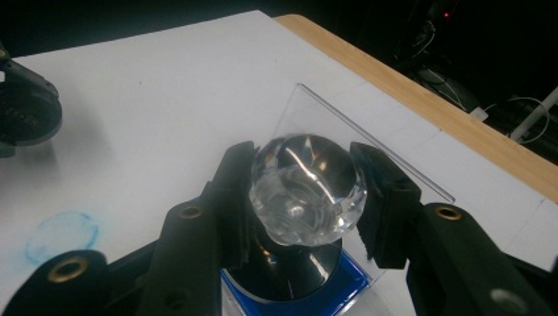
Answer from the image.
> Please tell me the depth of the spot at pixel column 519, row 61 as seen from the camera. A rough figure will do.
138 cm
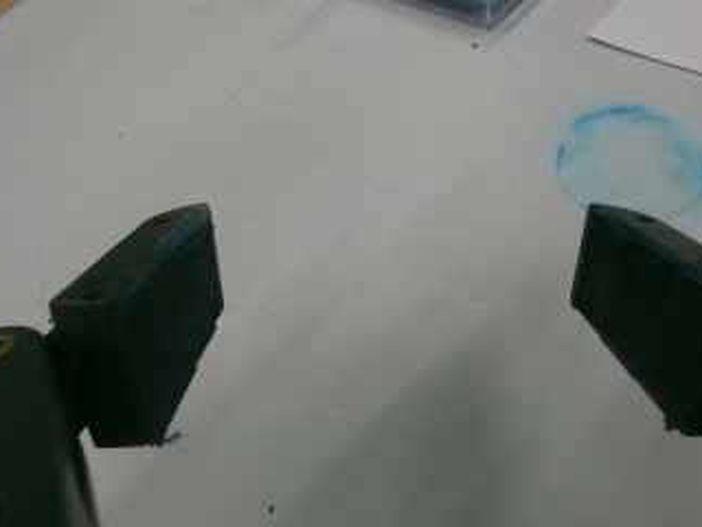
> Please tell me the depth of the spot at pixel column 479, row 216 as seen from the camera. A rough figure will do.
16 cm
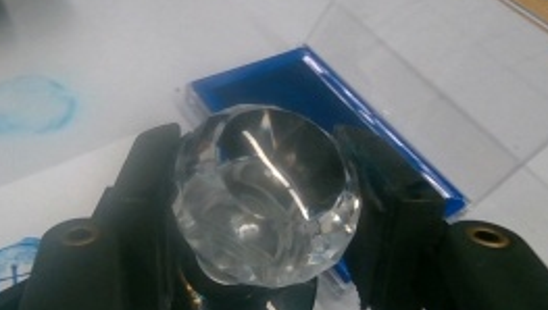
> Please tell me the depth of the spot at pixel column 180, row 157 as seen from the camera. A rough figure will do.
9 cm
